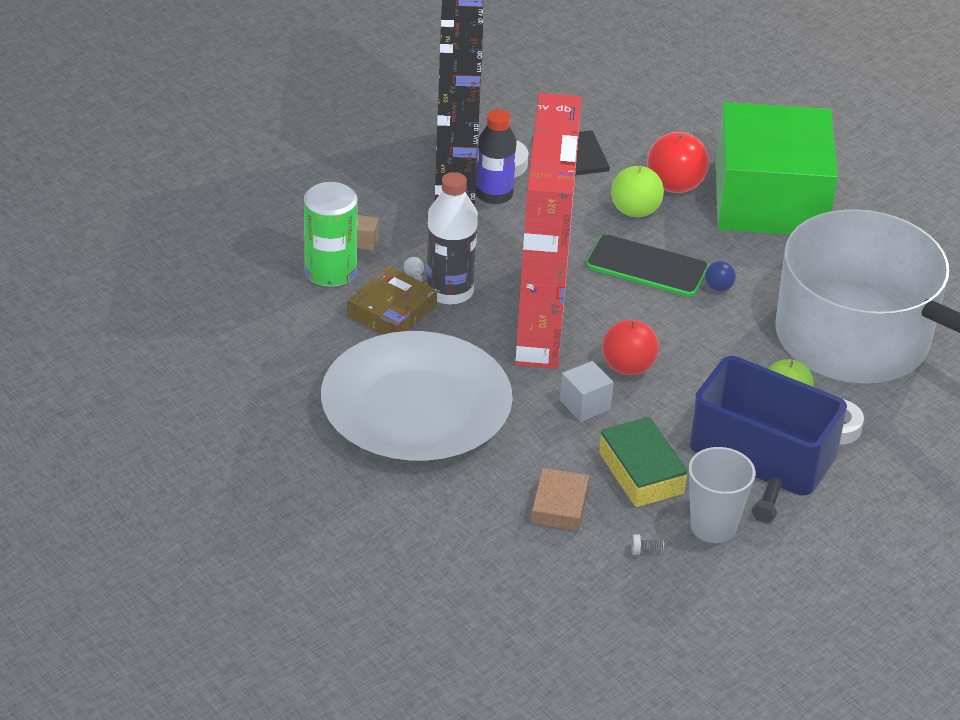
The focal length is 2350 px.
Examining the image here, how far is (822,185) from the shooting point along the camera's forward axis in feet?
9.897

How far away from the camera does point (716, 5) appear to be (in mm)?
3475

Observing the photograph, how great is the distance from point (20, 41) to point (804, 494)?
4.418ft

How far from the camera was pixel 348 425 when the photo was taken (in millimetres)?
2745

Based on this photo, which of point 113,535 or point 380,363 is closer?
point 113,535

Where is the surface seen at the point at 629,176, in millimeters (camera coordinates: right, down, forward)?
(195, -239, 3052)

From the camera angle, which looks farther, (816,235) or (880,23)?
(880,23)

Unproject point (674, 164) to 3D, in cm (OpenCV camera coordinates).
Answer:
(25.5, -25.7, 307.8)

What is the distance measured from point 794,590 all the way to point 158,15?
1366 millimetres

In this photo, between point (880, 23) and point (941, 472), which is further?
point (880, 23)

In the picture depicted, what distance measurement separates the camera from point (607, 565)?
261.5 cm

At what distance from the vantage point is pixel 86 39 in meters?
3.342

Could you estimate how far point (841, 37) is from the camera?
342.5cm

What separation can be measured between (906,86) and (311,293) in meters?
0.959

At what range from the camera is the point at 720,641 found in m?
2.538

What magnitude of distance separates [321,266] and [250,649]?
0.606 meters

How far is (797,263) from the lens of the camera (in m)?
2.943
